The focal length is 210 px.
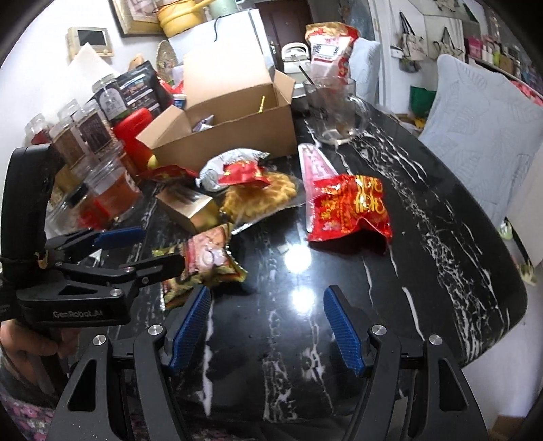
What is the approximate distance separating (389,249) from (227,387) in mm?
196

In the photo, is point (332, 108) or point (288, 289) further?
point (332, 108)

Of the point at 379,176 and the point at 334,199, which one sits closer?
the point at 334,199

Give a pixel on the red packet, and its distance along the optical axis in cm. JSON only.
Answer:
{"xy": [350, 210], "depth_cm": 18.7}

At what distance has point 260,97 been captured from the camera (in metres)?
0.438

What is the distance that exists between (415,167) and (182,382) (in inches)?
15.58

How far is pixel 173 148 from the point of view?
0.290 metres

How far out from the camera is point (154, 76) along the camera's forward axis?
0.372 meters

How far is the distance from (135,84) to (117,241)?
1.511 feet

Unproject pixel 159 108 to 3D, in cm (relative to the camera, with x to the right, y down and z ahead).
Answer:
(-28.5, -32.5, 42.6)

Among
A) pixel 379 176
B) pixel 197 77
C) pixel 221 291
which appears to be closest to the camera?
pixel 221 291

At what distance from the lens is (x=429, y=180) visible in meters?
0.225

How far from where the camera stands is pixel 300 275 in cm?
19.0

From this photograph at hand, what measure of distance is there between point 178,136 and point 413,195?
0.454m

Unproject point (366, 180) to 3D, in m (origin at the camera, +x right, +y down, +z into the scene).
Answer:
(0.102, -0.053, 0.195)

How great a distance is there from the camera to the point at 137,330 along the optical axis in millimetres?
184

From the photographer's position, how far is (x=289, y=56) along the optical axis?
0.518m

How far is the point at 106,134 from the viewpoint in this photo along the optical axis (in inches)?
11.12
